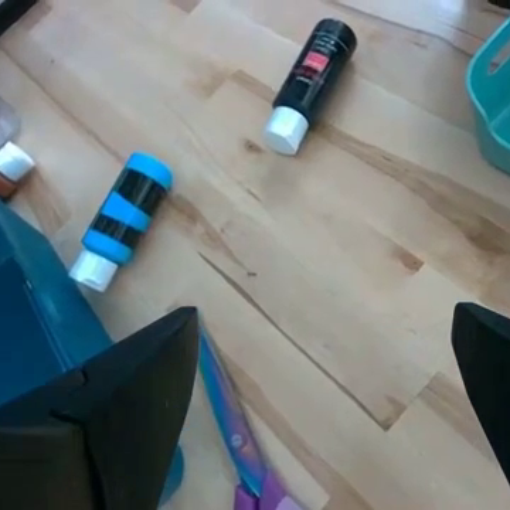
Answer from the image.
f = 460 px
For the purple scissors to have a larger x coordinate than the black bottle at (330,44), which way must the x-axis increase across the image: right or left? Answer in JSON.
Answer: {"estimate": "left"}
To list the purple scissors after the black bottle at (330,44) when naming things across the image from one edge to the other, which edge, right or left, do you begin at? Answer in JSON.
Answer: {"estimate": "right"}
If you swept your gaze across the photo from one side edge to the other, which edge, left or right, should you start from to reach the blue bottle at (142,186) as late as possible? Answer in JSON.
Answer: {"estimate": "right"}
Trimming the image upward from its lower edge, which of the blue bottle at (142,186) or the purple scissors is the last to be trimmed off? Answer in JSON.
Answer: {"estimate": "the blue bottle"}
